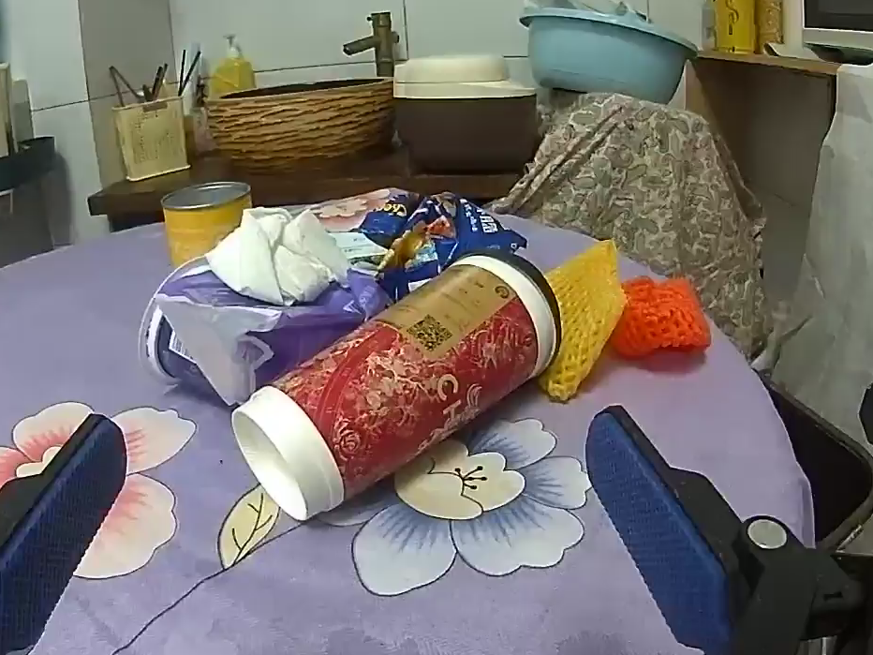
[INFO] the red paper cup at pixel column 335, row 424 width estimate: 68 millimeters
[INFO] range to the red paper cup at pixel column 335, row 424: 239 millimeters
